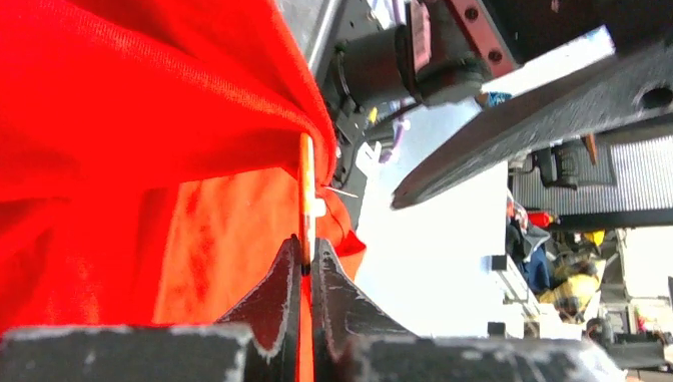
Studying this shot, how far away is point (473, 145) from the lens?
0.137 meters

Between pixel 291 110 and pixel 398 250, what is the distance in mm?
351

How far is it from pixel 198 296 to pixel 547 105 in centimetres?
19.7

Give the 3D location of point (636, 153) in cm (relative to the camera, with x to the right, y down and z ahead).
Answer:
(243.6, -30.1, 362.9)

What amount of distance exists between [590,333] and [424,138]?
1.932 ft

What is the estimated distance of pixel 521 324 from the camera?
0.829 metres

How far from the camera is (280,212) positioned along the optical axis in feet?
1.000

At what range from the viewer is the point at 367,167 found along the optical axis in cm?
42.0

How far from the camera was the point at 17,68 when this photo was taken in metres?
0.103

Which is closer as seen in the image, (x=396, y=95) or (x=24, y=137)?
(x=24, y=137)

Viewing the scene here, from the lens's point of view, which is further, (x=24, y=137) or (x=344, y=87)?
(x=344, y=87)

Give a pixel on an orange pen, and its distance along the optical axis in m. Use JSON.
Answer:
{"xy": [306, 185], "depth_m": 0.111}

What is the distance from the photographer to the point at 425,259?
50.6cm

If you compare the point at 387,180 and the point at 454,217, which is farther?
the point at 454,217

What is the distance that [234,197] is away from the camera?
0.271 m

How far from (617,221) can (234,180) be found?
4106 millimetres

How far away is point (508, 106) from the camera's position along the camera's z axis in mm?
147

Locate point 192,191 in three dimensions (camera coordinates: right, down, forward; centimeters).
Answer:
(-8.3, 0.0, 24.5)
